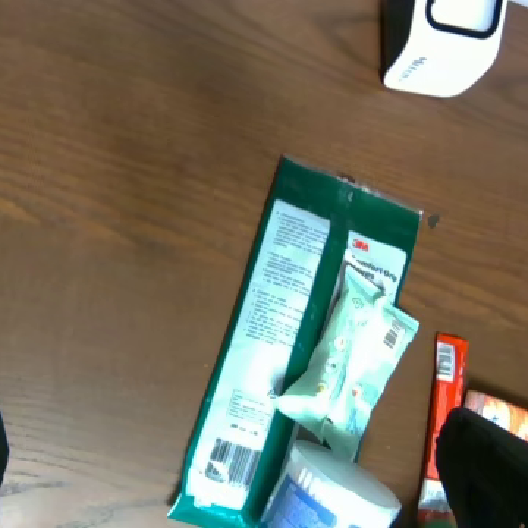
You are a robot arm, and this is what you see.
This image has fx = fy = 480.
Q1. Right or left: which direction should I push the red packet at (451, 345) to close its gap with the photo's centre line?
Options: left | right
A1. left

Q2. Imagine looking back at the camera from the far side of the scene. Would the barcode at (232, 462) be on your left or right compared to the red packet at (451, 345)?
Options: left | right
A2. right

